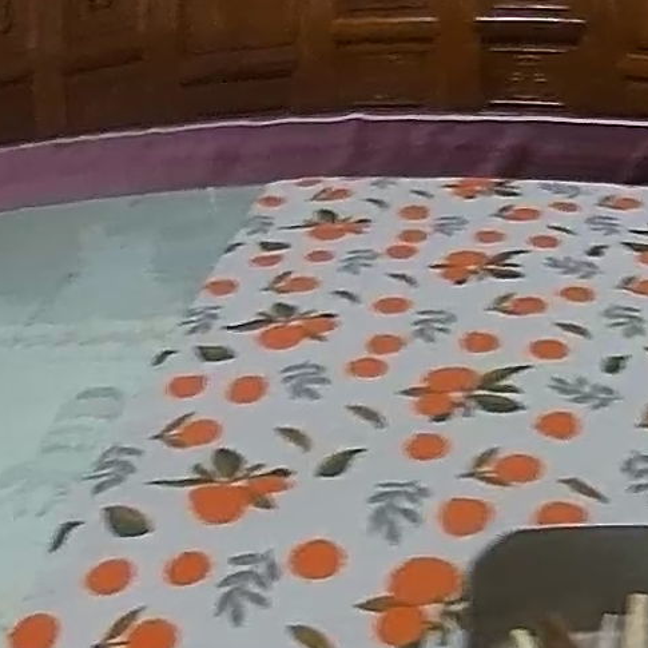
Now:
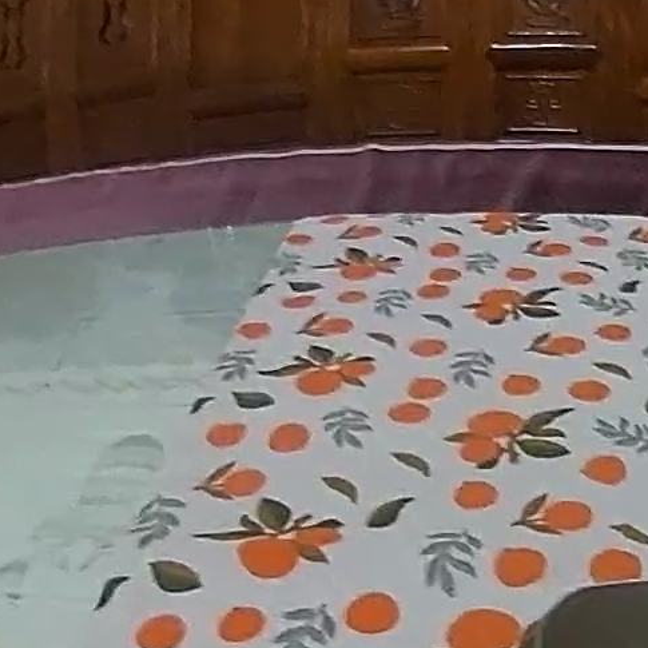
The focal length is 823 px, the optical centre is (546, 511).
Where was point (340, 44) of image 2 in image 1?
[326, 14]
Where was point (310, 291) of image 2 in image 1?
[279, 251]
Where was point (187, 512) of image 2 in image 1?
[143, 460]
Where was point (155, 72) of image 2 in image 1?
[143, 40]
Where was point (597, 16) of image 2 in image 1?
out of view
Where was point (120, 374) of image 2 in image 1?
[88, 329]
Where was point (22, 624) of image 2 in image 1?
out of view
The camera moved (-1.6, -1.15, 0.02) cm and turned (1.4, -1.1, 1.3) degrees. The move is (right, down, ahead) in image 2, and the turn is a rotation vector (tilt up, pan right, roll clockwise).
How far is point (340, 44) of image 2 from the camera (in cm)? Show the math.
Match in image 1: (326, 14)
Lens distortion: too large to triangulate
Depth ≈ 109.4 cm
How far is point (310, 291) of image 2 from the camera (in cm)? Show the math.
Match in image 1: (279, 251)
Lens distortion: too large to triangulate
Depth ≈ 52.6 cm
